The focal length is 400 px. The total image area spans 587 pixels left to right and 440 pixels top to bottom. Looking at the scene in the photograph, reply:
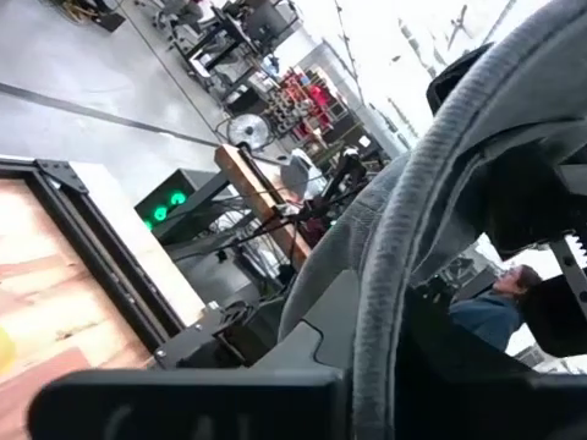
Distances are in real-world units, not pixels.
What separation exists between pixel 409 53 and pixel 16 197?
4693 millimetres

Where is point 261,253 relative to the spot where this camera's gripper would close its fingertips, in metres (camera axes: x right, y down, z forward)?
(-0.235, 0.210, 2.641)

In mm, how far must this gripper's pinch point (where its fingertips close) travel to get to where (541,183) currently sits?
145

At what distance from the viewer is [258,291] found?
258.8 centimetres

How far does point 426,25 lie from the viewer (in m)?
4.381

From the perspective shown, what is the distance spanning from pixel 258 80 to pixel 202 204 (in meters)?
3.705

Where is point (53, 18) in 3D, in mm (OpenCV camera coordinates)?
(-1837, -1550, 3250)

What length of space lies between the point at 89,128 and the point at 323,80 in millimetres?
2947

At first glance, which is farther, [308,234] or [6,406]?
[308,234]

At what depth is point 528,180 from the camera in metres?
0.194

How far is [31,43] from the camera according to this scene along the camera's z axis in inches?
107.79

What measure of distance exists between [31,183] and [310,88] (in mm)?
4566

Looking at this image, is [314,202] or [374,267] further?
[314,202]

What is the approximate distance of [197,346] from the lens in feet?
1.959

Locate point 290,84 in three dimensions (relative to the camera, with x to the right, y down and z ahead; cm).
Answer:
(-2.6, -166.2, 491.3)

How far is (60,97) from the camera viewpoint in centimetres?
259.5

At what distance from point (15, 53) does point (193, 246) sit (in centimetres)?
159.4

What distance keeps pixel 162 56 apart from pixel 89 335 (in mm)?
4999

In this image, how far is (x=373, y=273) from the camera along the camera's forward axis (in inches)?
2.59

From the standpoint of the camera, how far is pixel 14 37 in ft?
8.589

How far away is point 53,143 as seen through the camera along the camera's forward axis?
7.355 feet

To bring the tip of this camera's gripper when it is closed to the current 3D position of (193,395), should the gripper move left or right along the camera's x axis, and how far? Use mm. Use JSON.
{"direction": "left", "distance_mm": 30}

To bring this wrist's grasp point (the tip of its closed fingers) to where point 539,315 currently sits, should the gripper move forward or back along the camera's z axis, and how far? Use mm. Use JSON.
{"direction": "forward", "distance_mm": 108}

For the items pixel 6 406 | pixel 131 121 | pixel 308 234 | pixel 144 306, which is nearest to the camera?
pixel 6 406

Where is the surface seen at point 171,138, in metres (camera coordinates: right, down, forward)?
(-1.072, -0.725, 3.665)

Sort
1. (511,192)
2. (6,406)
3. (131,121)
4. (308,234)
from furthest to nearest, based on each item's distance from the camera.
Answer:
(131,121)
(308,234)
(6,406)
(511,192)

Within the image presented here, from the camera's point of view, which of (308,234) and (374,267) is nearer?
(374,267)
